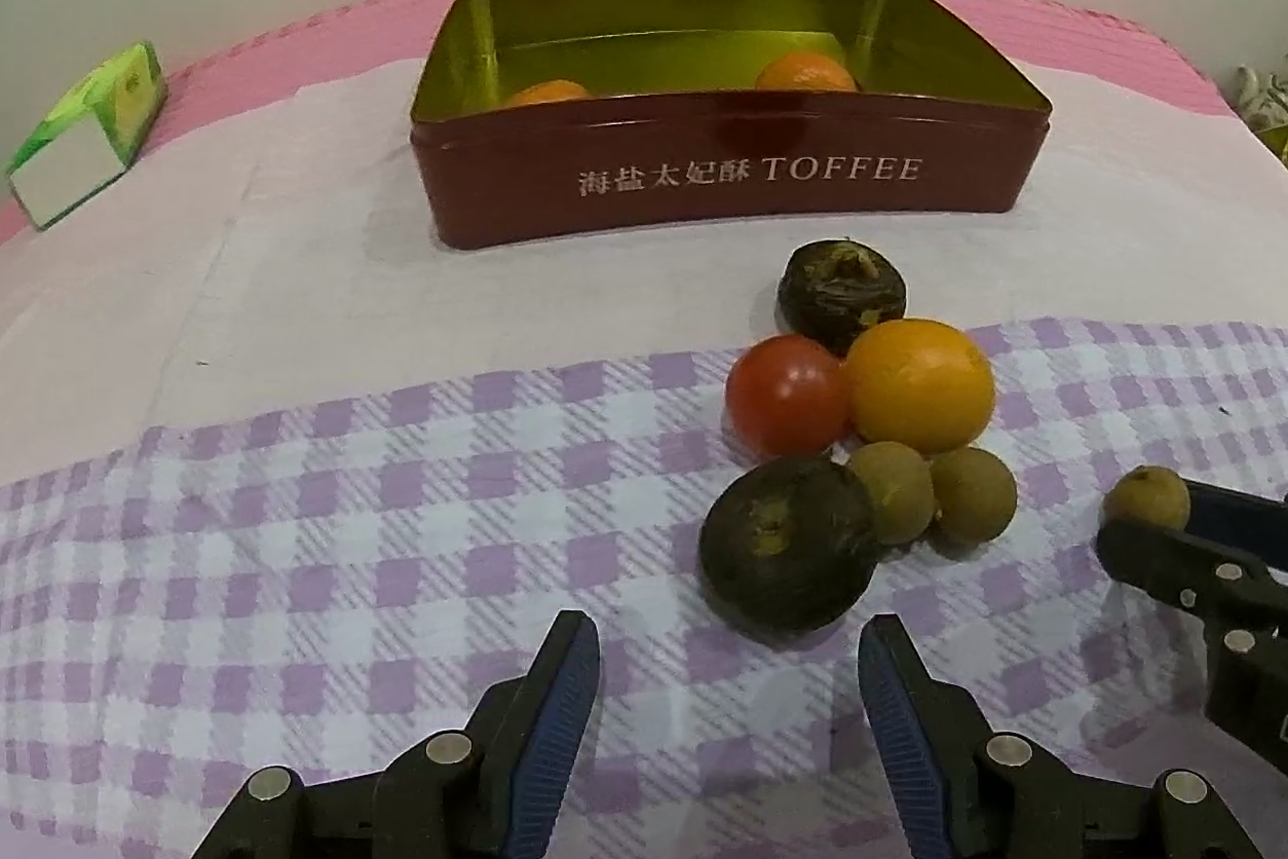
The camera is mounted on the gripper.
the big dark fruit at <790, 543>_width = 3.9 cm
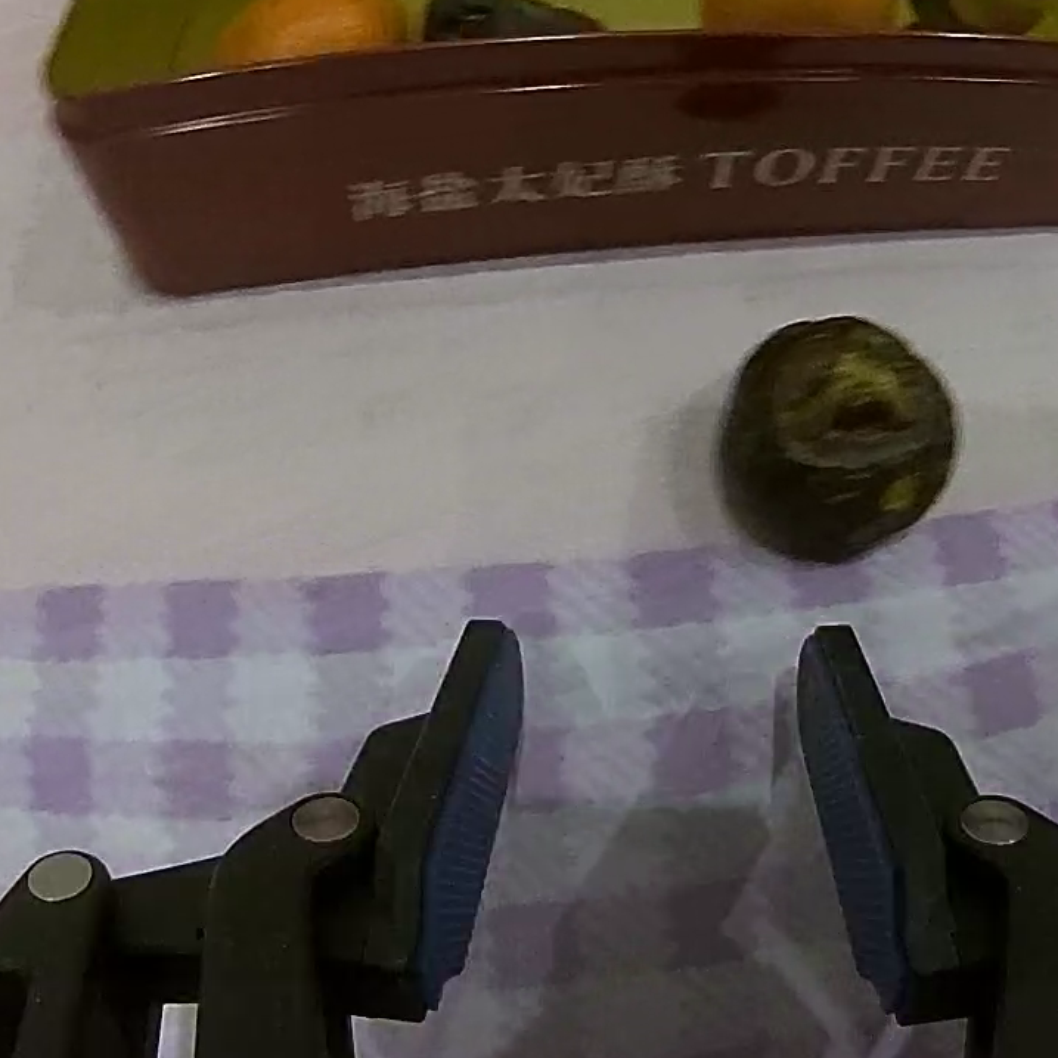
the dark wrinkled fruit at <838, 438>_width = 3.7 cm
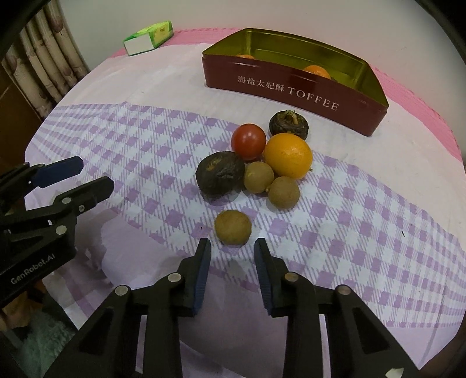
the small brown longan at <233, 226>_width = 2.5 cm
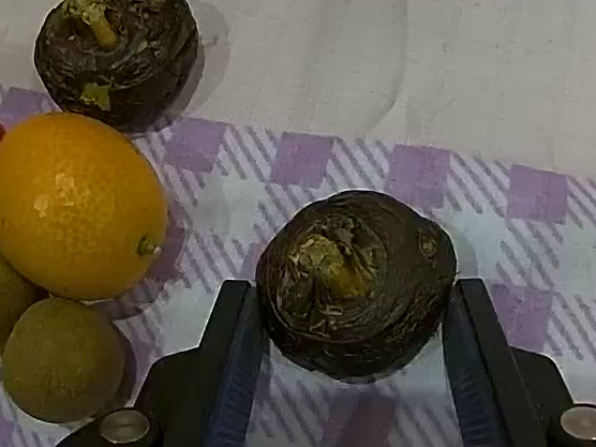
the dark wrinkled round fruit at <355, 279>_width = 3.4 cm
